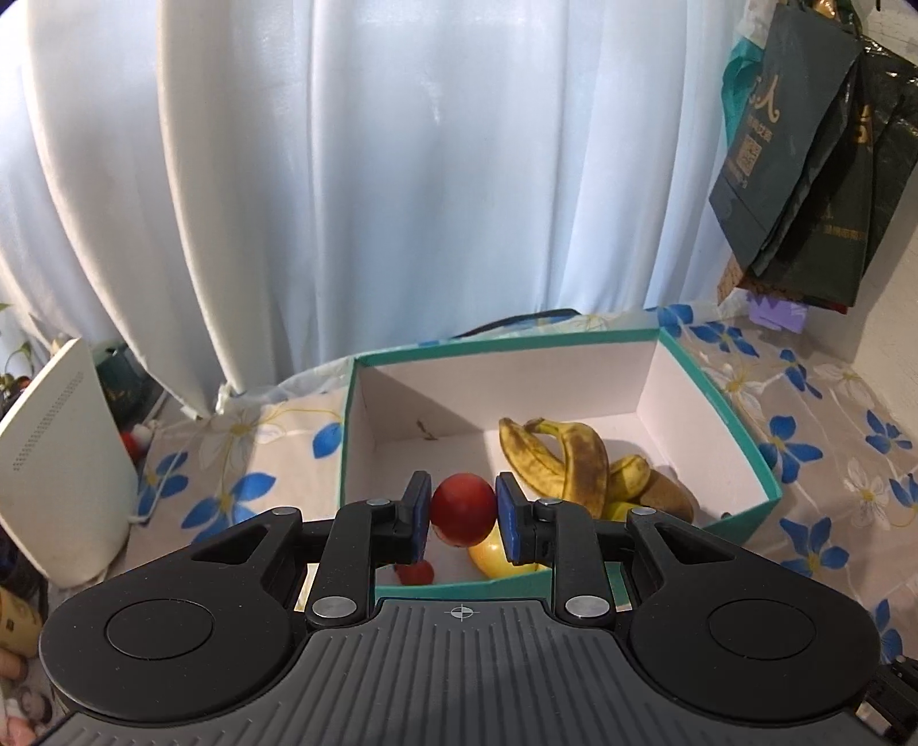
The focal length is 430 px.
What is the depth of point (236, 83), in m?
0.310
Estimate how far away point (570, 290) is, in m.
0.619
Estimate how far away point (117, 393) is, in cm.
42.6
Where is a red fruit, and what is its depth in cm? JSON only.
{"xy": [463, 503], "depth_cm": 12.2}
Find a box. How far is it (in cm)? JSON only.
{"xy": [422, 407], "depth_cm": 39.8}
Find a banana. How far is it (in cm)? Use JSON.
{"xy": [584, 449], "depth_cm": 30.9}
